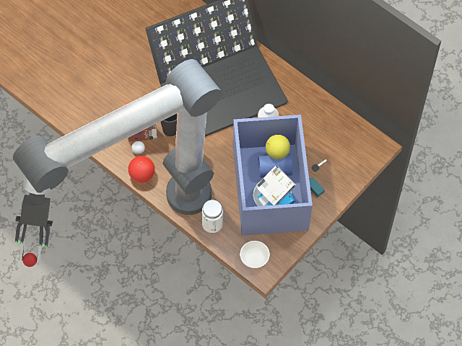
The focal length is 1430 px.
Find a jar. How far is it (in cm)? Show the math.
Location: (212, 216)
Opposite edges: (202, 216), (222, 216)
Apparent size = 222 - 202 = 20 px
True size ≈ 5.9 cm
Depth = focal length × true size / apparent size = 1430 × 5.9 / 20 = 421.9 cm
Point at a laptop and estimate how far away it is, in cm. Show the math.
Location: (221, 56)
Opposite edges: (191, 10), (234, 119)
Apparent size = √((234 - 191)² + (119 - 10)²) = 117 px
True size ≈ 35.8 cm
Depth = focal length × true size / apparent size = 1430 × 35.8 / 117 = 437.6 cm
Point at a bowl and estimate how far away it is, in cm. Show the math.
Location: (255, 254)
Opposite edges: (240, 254), (268, 254)
Apparent size = 268 - 240 = 28 px
True size ≈ 8.2 cm
Depth = focal length × true size / apparent size = 1430 × 8.2 / 28 = 418.8 cm
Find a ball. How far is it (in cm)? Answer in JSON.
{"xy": [138, 147], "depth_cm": 433.0}
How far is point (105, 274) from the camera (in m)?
5.12
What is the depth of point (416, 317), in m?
5.06
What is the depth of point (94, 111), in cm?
442.9
